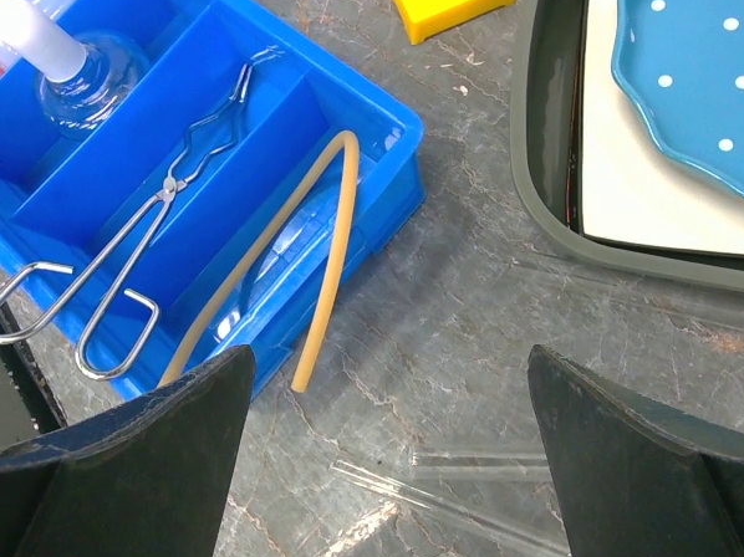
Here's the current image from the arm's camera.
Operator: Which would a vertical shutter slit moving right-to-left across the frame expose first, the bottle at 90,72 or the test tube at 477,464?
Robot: The test tube.
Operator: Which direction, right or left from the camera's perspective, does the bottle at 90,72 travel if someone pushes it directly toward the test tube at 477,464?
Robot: Right.
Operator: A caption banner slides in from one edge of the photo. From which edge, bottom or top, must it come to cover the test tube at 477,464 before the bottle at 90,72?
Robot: Bottom.
